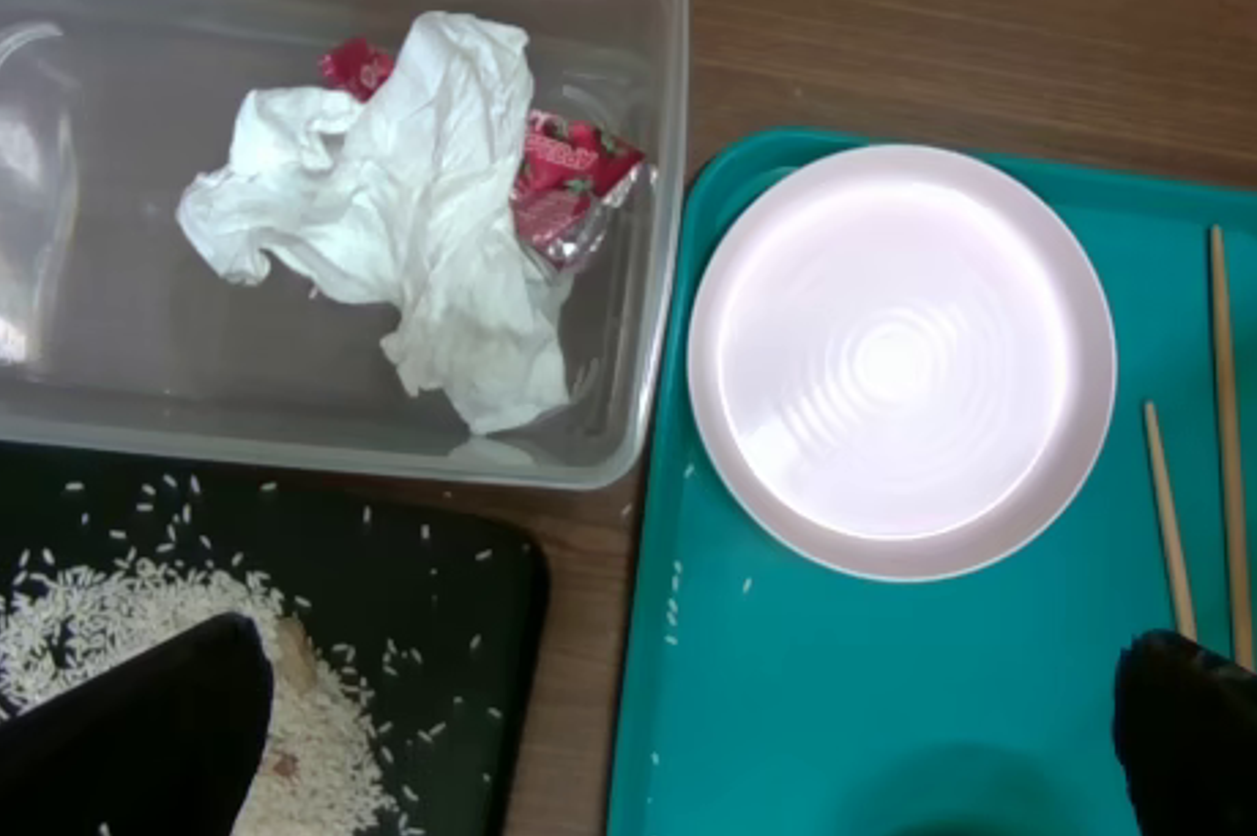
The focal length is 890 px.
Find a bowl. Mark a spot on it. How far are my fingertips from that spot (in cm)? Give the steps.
Where the fingertips would meet: pixel (687, 666), depth ≈ 9.5 cm
Bowl: pixel (903, 361), depth ≈ 39.6 cm
Ahead = object depth - fingertip depth = 39.6 - 9.5 = 30.1 cm
Right of the fingertips ≈ 9.3 cm
Down from the fingertips ≈ -3.0 cm
Distance = √(ahead² + right² + down²) = √(30.1² + 9.3² + (-3.0)²) = 31.6 cm
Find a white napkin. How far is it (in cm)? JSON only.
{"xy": [356, 189], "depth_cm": 34.6}
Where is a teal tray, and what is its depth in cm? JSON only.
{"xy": [853, 708], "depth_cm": 38.6}
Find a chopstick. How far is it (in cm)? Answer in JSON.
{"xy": [1151, 427], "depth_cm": 40.4}
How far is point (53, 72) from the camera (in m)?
0.380
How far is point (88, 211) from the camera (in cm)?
37.9
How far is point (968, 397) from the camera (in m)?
0.396
